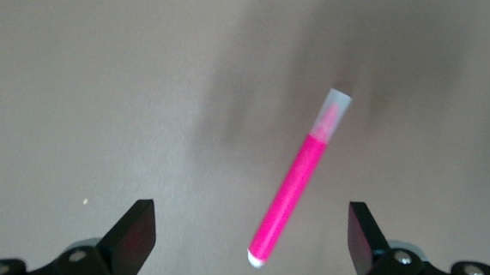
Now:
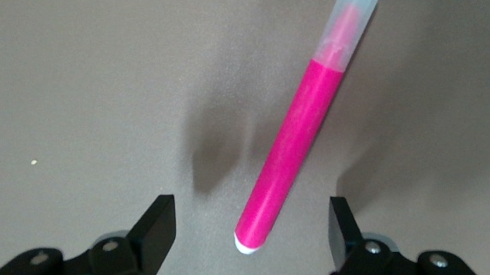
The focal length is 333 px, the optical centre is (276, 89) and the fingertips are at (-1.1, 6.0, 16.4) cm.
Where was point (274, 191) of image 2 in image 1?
[282, 220]
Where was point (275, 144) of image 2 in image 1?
[283, 188]
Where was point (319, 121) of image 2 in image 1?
[312, 174]
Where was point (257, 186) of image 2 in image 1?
[268, 213]
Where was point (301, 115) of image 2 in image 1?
[301, 170]
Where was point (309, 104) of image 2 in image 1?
[307, 163]
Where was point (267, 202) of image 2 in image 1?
[277, 225]
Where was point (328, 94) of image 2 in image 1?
[318, 157]
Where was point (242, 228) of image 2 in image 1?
[255, 246]
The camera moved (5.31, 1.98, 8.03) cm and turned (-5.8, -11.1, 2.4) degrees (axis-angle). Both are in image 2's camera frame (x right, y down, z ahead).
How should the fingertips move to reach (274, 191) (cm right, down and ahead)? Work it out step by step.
Same point in image 1: (282, 220)
Lens distortion: small
With the camera's turn undone = (282, 220) rotated by (5.8, 11.1, -2.4) degrees = (351, 183)
Shift in x = 351 - 274 = 77 px
Pixels from centre = 351 - 276 = 75 px
Depth = (focal length * move right - pixels from centre * move ahead) / shift = (333 * 5.31 - 75 * 8.03) / 77 = (1768.23 - 602.25) / 77 = 1165.98 / 77 = 15.1 cm
Right of the camera = (x - centre x) * depth / focal length = (274 - 276) * 15.1 / 333 = -0.1 cm
Down from the camera = (y - centre y) * depth / focal length = (191 - 89) * 15.1 / 333 = 4.6 cm
Offset = (right, down, depth) - fingertips = (-0.1, 4.6, 15.1) - (-1.1, 6.0, 16.4) = (1.0, -1.4, -1.3) cm
Between the fingers? maybe
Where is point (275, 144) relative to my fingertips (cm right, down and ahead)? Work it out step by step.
Same point in image 1: (283, 188)
Lens distortion: small
With the camera's turn undone = (283, 188) rotated by (5.8, 11.1, -2.4) degrees = (351, 152)
Shift in x = 351 - 275 = 76 px
Pixels from centre = 351 - 276 = 75 px
Depth = (focal length * move right - pixels from centre * move ahead) / shift = (333 * 5.31 - 75 * 8.03) / 76 = (1768.23 - 602.25) / 76 = 1165.98 / 76 = 15.3 cm
Right of the camera = (x - centre x) * depth / focal length = (275 - 276) * 15.3 / 333 = 0.0 cm
Down from the camera = (y - centre y) * depth / focal length = (144 - 89) * 15.3 / 333 = 2.5 cm
Offset = (right, down, depth) - fingertips = (0.0, 2.5, 15.3) - (-1.1, 6.0, 16.4) = (1.1, -3.5, -1.1) cm
Between the fingers? no
